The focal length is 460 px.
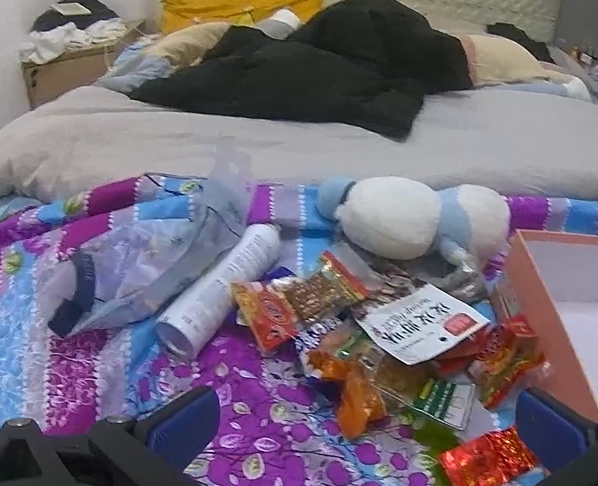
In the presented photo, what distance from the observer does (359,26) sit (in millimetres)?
929

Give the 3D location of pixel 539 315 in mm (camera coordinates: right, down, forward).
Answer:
(251, 74, 430)

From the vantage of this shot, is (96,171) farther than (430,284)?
Yes

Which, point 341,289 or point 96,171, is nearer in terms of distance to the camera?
point 341,289

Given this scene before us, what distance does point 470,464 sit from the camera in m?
0.375

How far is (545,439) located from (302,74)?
32.07 inches

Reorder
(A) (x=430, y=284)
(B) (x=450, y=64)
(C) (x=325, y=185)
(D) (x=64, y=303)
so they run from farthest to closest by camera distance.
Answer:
(B) (x=450, y=64) → (C) (x=325, y=185) → (A) (x=430, y=284) → (D) (x=64, y=303)

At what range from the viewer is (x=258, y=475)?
380 millimetres

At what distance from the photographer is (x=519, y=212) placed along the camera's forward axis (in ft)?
2.177

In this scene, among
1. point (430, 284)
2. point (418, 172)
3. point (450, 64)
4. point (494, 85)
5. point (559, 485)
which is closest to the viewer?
point (559, 485)

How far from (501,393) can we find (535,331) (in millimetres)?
76

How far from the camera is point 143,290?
48.3 cm

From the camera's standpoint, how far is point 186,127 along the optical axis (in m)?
0.776

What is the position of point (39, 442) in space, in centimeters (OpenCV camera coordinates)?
(-5.7, 4.0, 8.0)

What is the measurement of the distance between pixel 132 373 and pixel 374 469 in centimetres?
26.6

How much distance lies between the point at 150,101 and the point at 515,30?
1.384 m

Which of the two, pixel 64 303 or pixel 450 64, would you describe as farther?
pixel 450 64

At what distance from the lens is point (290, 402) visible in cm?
45.1

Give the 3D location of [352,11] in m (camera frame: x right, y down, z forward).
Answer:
(0.103, -0.524, 0.941)

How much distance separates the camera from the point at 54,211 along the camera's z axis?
66.1cm

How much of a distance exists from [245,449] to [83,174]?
526 mm

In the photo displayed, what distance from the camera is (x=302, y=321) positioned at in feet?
1.695

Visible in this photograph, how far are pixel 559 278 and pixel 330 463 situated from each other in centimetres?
39.3
